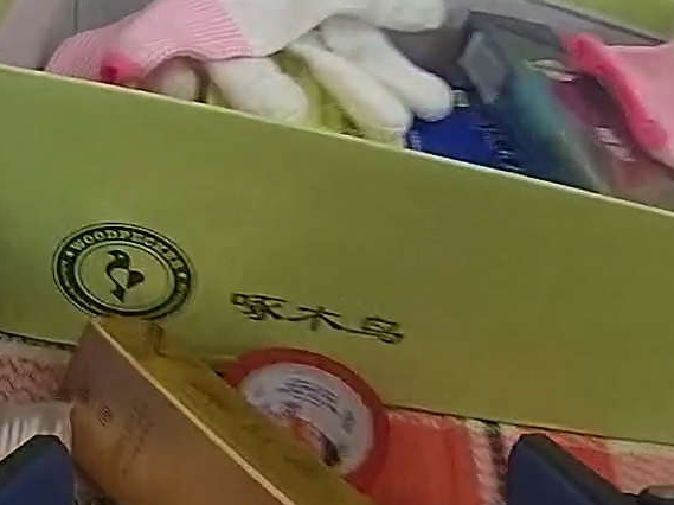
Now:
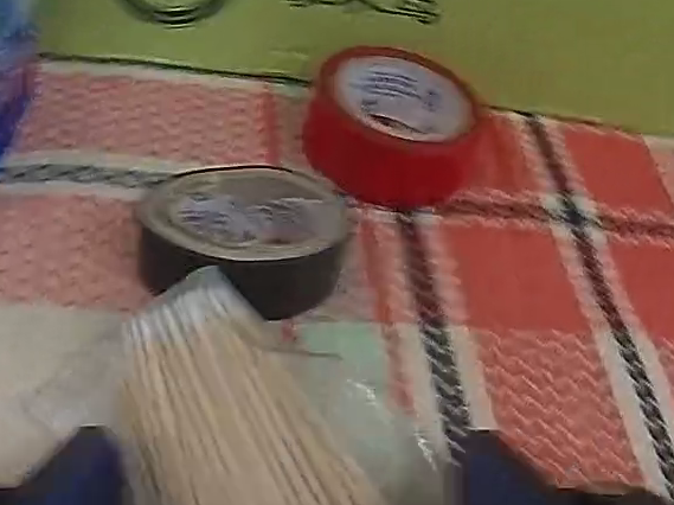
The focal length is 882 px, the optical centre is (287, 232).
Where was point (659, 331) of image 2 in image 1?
out of view
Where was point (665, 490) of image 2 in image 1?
out of view
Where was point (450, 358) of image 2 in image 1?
out of view
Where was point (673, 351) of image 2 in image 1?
out of view
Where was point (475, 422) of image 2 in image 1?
out of view
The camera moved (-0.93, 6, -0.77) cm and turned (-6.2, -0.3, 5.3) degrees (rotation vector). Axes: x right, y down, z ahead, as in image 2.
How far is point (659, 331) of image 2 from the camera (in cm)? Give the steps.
In image 1: out of view, so can't triangulate
Estimated depth ≈ 21.0 cm
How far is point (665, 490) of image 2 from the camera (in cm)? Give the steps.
In image 1: out of view, so can't triangulate
Estimated depth ≈ 17.5 cm
